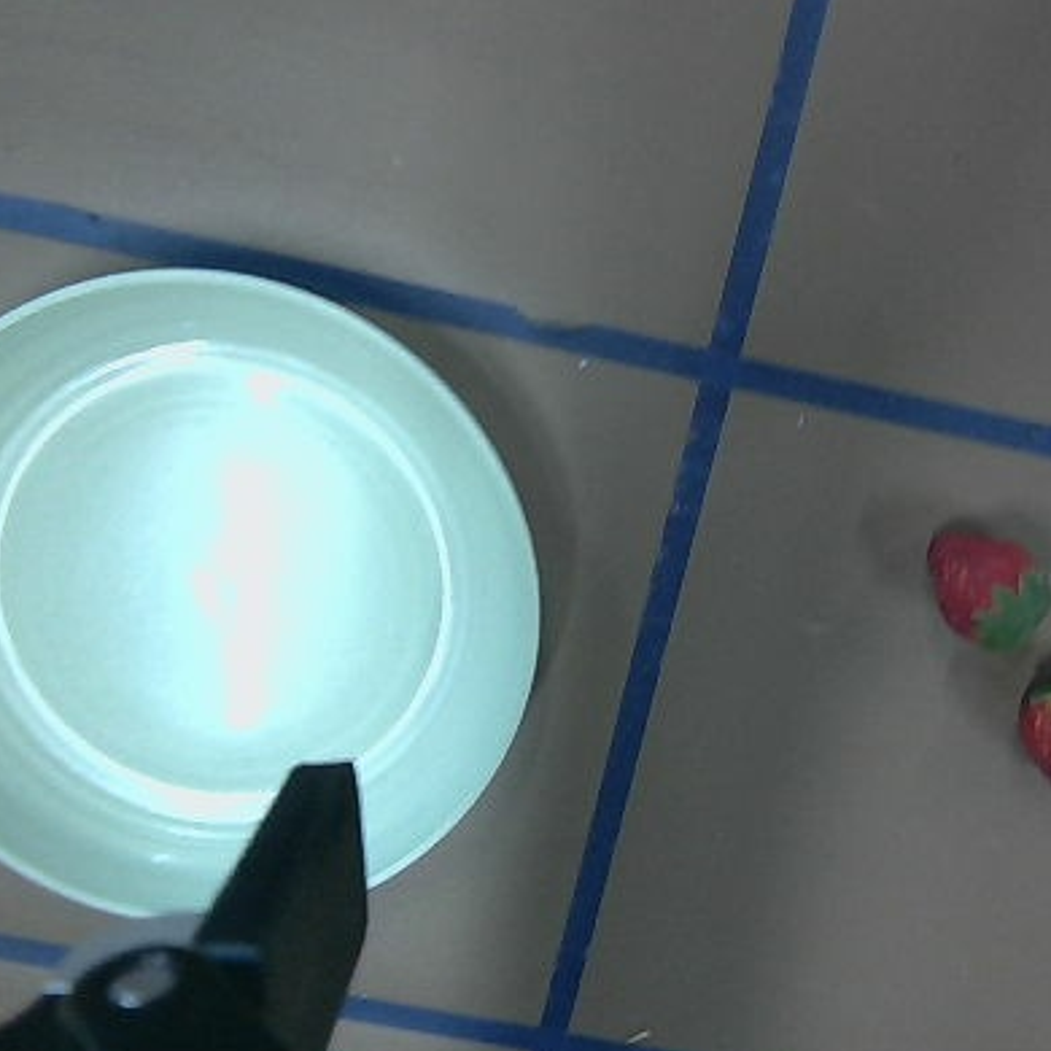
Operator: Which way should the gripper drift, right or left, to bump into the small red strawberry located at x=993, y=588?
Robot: right
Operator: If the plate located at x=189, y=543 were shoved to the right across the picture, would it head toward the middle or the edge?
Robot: the middle
